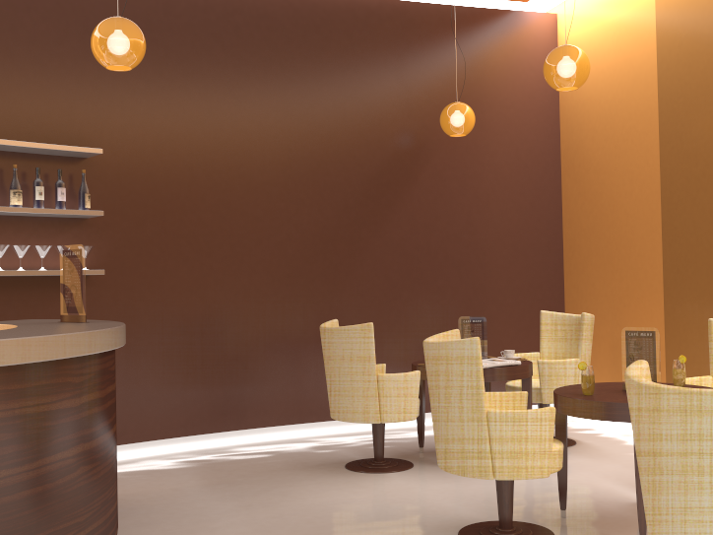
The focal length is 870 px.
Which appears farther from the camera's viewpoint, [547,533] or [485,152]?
[485,152]

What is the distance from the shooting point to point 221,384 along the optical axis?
7026 millimetres

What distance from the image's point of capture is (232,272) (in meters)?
7.11

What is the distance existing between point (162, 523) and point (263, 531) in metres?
0.60

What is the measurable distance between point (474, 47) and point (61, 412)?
18.6 feet

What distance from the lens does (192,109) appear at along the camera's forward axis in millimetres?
6959

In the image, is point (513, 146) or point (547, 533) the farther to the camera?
point (513, 146)

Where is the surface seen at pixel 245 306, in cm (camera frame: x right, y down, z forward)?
(-91, 32, 715)

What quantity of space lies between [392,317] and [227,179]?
189 cm

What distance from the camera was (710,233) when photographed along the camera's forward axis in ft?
20.6

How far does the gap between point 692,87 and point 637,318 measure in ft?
6.22

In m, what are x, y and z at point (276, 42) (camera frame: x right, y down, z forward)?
(-0.67, -1.89, 7.34)

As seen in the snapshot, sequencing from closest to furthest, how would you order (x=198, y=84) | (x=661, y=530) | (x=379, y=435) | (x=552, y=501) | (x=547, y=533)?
(x=661, y=530) < (x=547, y=533) < (x=552, y=501) < (x=379, y=435) < (x=198, y=84)

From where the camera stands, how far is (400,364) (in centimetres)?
774

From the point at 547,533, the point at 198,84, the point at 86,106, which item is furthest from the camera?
the point at 198,84

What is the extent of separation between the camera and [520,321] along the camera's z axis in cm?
813

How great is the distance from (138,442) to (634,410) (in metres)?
4.98

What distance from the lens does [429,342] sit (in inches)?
168

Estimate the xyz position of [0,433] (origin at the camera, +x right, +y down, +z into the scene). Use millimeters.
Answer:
(-1333, 620, 3273)

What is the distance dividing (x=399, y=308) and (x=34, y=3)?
12.5 feet

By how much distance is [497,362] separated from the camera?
6008 millimetres

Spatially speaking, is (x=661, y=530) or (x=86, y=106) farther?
(x=86, y=106)

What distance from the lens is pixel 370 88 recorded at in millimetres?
7697
